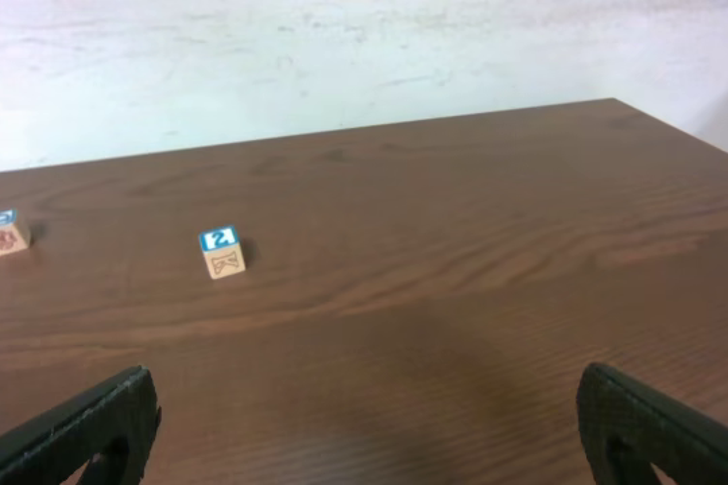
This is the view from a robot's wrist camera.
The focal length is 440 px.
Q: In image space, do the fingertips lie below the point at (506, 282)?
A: yep
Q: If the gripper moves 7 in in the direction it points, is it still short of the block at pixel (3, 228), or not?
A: yep
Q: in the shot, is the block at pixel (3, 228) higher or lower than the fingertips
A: higher
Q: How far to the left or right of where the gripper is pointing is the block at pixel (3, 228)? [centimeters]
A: left 32.8 cm
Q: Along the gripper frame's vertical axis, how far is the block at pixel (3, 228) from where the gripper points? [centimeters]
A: down 8.3 cm
